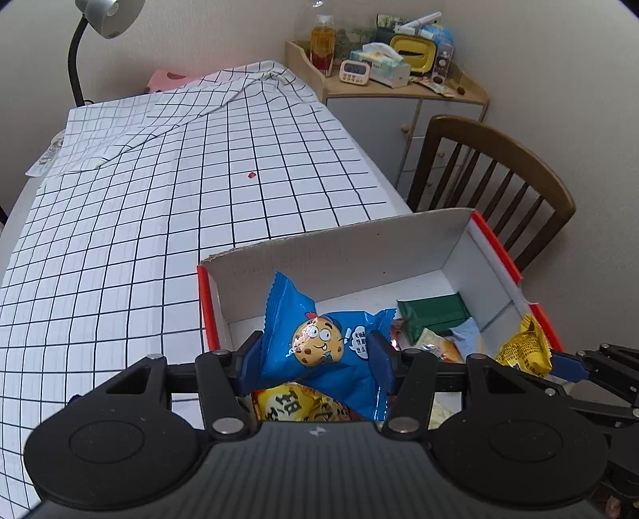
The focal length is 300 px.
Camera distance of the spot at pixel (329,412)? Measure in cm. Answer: About 21.0 centimetres.
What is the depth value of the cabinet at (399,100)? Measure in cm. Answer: About 70.2 centimetres.
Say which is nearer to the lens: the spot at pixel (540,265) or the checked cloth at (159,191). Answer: The checked cloth at (159,191).
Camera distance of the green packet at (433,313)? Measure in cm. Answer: About 31.7 centimetres.
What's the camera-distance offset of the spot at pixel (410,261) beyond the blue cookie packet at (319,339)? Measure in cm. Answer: About 19.9 centimetres.
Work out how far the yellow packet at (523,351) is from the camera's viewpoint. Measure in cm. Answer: About 16.0 centimetres.
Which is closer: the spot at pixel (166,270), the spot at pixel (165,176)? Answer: The spot at pixel (166,270).
